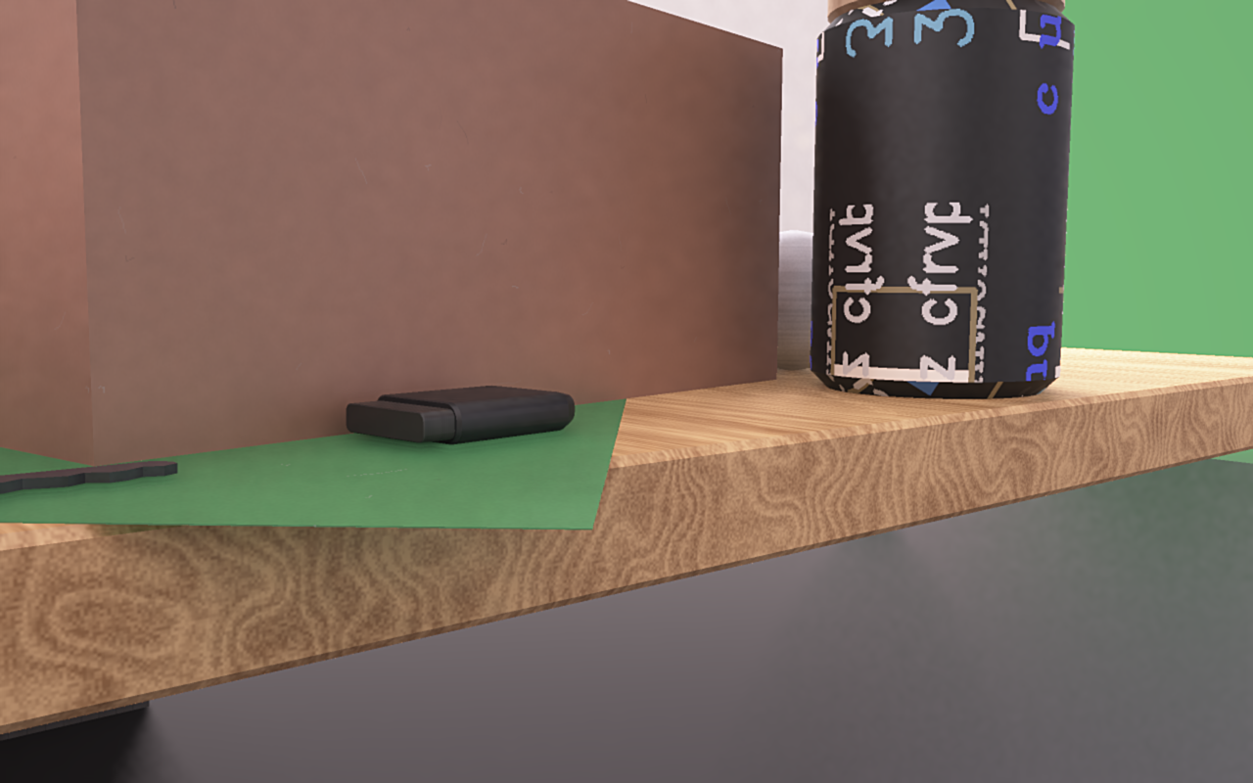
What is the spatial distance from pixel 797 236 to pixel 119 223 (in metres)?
0.289

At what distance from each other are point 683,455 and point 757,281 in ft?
0.563

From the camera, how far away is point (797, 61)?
444.2 cm

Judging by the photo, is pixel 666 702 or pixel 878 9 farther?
pixel 666 702

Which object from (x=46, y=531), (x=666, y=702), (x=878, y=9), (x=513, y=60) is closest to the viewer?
(x=46, y=531)

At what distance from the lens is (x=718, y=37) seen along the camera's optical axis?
38.7 centimetres

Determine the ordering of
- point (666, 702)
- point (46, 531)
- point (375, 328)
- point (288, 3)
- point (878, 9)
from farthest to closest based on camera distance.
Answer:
point (666, 702) → point (878, 9) → point (375, 328) → point (288, 3) → point (46, 531)

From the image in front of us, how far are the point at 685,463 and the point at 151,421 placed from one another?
112mm

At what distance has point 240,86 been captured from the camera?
0.248 metres

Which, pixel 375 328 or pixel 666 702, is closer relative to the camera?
pixel 375 328

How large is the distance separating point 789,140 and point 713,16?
563mm

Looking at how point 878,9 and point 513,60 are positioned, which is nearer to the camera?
point 513,60

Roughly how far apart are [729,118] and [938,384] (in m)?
0.115

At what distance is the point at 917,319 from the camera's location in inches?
14.21

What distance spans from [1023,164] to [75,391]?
27.2cm

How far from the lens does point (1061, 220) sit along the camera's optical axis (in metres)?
0.372

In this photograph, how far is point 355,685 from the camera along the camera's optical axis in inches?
78.24

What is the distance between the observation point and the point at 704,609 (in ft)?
8.063

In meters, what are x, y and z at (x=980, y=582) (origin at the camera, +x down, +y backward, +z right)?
(0.441, -2.685, 0.816)

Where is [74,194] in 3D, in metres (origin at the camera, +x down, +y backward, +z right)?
(-0.038, -0.225, -0.106)

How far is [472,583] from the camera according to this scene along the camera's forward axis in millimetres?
222

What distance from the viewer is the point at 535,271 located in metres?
0.324

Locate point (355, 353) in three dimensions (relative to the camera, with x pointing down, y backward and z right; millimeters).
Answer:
(-9, -277, -64)
